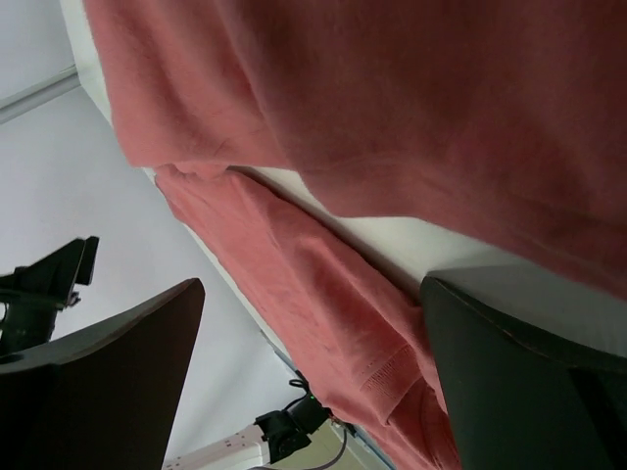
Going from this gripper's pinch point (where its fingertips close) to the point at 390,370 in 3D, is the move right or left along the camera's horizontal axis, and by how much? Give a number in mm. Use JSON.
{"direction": "right", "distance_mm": 36}

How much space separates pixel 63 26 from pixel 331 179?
64.2cm

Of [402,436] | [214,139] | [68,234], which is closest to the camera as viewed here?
[214,139]

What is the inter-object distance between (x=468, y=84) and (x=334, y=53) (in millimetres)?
24

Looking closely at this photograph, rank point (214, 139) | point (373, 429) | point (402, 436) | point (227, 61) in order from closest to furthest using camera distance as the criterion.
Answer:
point (227, 61) < point (214, 139) < point (402, 436) < point (373, 429)

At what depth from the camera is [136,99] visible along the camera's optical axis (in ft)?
0.389

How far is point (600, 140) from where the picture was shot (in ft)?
0.196

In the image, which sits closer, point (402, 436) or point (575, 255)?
point (575, 255)

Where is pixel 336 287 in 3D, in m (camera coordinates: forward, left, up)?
(0.181, -0.010, -0.022)

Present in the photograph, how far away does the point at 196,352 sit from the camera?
3.158 feet

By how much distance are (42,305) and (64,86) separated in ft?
1.511

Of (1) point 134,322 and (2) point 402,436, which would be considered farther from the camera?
(2) point 402,436

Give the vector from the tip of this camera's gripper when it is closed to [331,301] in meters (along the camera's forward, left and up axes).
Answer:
(0.033, -0.009, -0.011)

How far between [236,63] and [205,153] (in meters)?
0.053

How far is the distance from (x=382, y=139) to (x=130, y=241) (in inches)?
34.46

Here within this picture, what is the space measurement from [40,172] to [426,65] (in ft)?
2.914

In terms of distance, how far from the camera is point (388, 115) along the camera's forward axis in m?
0.077

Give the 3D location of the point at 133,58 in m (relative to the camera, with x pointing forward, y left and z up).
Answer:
(0.105, 0.050, 0.051)

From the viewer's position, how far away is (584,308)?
0.098m

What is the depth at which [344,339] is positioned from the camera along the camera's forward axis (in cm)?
18.3

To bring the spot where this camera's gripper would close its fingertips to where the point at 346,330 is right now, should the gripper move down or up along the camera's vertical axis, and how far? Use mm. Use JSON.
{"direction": "down", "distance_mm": 25}

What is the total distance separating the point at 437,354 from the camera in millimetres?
133

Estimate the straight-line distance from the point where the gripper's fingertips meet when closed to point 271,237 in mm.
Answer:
72

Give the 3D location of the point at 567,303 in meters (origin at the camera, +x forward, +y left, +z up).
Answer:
(0.101, -0.067, -0.017)

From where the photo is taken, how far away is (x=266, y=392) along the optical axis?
1.087m

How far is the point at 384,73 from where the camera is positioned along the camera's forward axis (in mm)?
69

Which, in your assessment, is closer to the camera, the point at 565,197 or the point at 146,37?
the point at 565,197
